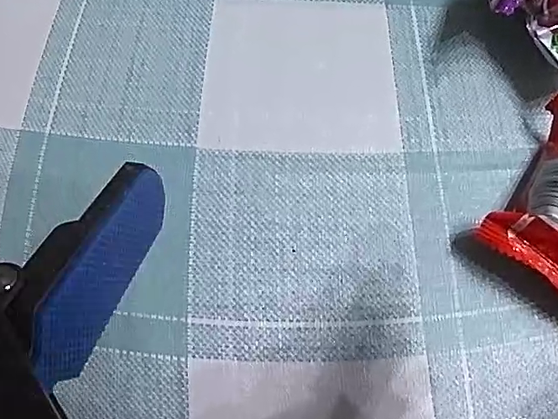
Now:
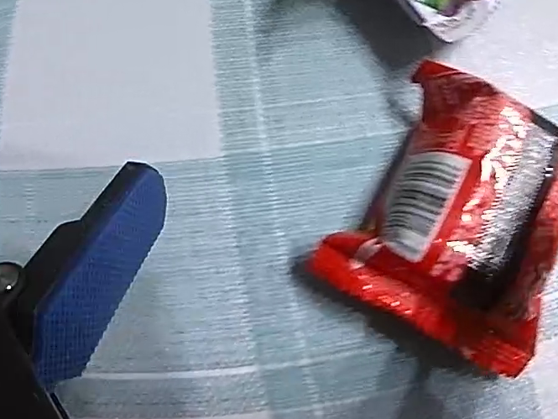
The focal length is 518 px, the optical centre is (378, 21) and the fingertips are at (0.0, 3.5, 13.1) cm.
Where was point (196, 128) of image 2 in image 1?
[381, 130]
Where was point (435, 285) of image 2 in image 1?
out of view
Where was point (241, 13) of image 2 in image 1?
[413, 45]
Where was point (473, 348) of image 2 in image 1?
out of view
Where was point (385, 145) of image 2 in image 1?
[521, 156]
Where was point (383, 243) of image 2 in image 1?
[536, 216]
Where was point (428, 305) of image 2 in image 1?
out of view
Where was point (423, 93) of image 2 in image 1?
[553, 119]
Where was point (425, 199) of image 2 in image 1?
out of view
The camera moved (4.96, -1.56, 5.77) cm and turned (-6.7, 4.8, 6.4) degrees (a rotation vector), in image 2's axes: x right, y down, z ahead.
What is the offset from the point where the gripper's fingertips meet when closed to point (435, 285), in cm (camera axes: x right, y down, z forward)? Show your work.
Same point in image 1: out of view, so can't triangulate
Estimated depth ≈ 13.1 cm
Right of the camera ≈ 1.6 cm
Down from the camera ≈ 7.4 cm
Offset = (right, down, depth) - fingertips = (1.6, 7.4, 13.1) - (0.0, 3.5, 13.1) = (1.6, 3.9, 0.0) cm
Between the fingers? no
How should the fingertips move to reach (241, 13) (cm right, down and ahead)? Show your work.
Same point in image 1: (413, 45)
Lens distortion: small
Corrected for the turn = (413, 45) rotated by (6.7, -4.8, -6.4) degrees = (369, -17)
Disparity in x = 369 - 241 = 128 px
Pixels from centre = 369 - 378 = -9 px
Depth = (focal length * move right - pixels from centre * move ahead) / disparity = (518 * 4.96 - (-9) * 5.77) / 128 = (2569.28 - (-51.93)) / 128 = 2621.21 / 128 = 20.5 cm
Right of the camera ≈ -5.6 cm
Down from the camera ≈ -0.4 cm
Offset = (right, down, depth) - fingertips = (-5.6, -0.4, 20.5) - (0.0, 3.5, 13.1) = (-5.6, -3.9, 7.4) cm
Between the fingers? no
